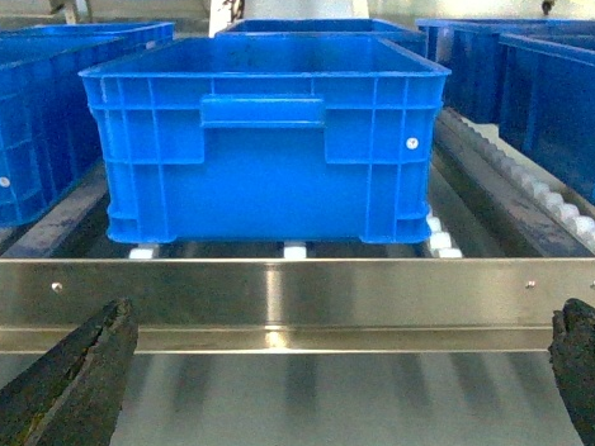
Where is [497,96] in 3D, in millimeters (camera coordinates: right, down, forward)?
(342, -216, 861)

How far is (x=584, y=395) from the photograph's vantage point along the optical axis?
89 millimetres

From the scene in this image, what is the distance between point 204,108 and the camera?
423 millimetres

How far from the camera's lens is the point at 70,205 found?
0.536 meters

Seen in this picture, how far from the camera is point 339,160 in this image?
0.456 m

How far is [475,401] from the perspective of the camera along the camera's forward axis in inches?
30.24

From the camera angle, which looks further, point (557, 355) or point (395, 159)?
point (395, 159)

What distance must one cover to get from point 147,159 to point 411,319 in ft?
0.896

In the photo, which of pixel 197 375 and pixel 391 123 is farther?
pixel 197 375

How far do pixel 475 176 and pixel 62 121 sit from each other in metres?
0.518

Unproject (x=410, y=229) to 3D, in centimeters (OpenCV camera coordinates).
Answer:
(10.9, 0.6, 49.4)

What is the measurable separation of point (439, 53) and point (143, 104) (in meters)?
0.770

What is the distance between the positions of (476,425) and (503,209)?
0.349 metres

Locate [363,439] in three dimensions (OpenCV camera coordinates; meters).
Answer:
(0.092, 0.300, 0.718)

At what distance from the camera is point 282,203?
1.576 ft

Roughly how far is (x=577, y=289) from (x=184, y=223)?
358 mm

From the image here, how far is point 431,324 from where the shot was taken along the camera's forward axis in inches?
17.61

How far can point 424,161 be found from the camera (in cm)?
46.4

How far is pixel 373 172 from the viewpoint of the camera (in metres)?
0.466

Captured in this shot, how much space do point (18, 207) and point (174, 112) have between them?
21.6 cm

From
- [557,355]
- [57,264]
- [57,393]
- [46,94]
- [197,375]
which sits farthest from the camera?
[197,375]

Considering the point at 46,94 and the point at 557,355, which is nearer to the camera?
the point at 557,355

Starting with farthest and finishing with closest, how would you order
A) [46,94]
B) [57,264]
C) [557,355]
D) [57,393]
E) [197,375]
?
[197,375]
[46,94]
[57,264]
[557,355]
[57,393]
